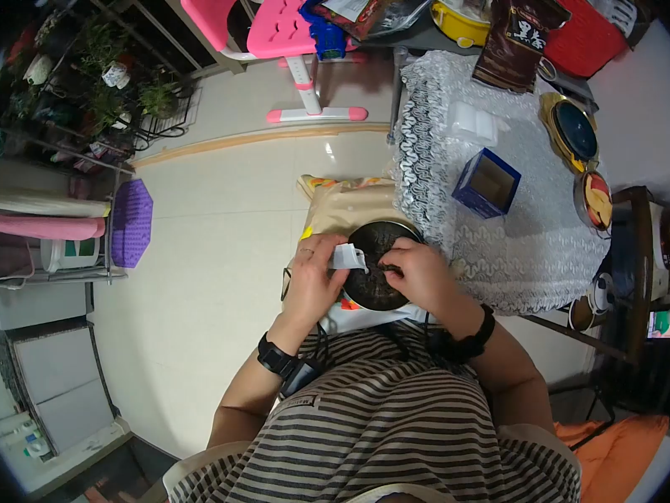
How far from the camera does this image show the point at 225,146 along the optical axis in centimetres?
98.2

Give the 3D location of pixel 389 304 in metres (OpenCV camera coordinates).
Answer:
(0.096, 0.093, 0.443)

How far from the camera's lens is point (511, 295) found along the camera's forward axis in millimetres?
374

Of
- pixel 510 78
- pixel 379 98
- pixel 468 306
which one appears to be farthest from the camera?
pixel 379 98

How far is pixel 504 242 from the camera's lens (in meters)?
0.390

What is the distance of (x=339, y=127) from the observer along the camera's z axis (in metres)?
0.951

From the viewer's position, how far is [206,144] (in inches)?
38.81

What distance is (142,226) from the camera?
43.86 inches

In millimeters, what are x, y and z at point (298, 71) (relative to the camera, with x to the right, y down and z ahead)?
(-110, -532, 624)

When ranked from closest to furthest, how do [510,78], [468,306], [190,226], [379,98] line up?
[468,306] < [510,78] < [379,98] < [190,226]

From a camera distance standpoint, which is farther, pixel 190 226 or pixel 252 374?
pixel 190 226

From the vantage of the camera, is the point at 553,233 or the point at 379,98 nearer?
the point at 553,233

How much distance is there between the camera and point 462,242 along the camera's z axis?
1.282 feet

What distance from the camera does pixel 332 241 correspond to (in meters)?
0.363

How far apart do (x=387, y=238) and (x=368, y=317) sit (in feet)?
0.469

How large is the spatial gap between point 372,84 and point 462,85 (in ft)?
2.075

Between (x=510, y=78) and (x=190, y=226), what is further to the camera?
(x=190, y=226)

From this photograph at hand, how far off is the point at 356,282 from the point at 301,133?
77.7cm

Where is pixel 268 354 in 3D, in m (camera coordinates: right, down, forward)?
(-0.094, 0.145, 0.336)

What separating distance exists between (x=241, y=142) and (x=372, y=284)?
2.862ft

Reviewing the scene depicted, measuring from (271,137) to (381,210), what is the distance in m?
0.730

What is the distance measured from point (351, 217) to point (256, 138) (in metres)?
0.743

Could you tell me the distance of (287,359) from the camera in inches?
13.47
